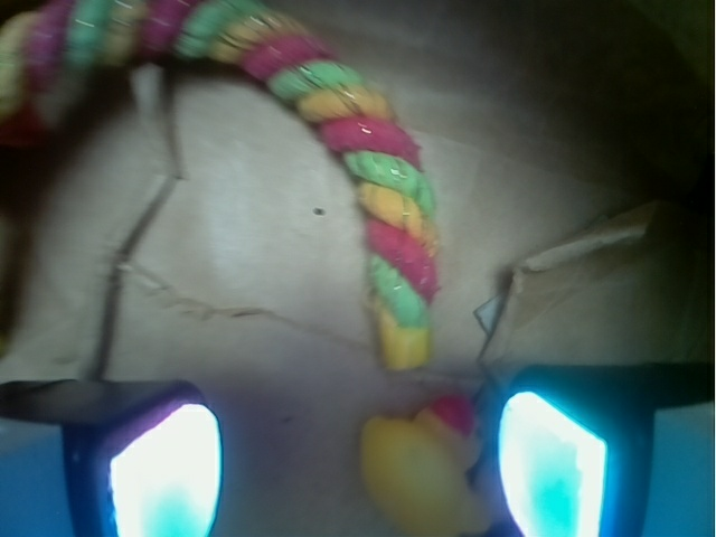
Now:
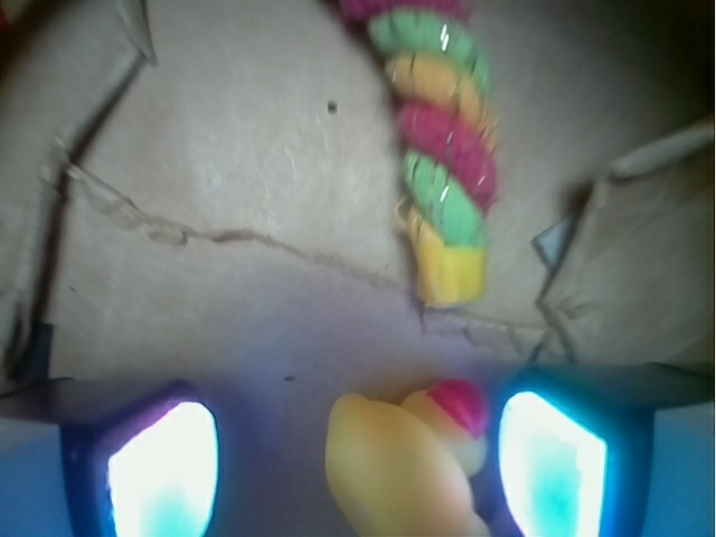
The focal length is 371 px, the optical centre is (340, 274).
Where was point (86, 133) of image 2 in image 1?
[131, 234]
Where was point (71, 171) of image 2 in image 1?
[121, 266]
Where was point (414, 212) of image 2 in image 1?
[377, 298]
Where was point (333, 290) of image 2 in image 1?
[321, 352]
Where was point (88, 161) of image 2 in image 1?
[135, 256]
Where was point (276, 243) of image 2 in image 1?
[277, 317]
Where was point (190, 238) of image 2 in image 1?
[213, 314]
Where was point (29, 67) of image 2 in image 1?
[81, 178]
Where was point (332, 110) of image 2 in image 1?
[318, 214]
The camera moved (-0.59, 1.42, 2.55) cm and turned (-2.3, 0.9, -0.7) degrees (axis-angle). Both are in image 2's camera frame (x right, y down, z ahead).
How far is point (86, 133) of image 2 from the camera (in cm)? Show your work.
In image 1: (131, 234)
Lens distortion: too large to triangulate
Depth by eye ≈ 7.6 cm
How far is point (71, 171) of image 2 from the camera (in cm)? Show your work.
In image 1: (121, 266)
Lens distortion: too large to triangulate
Depth by eye ≈ 7.5 cm
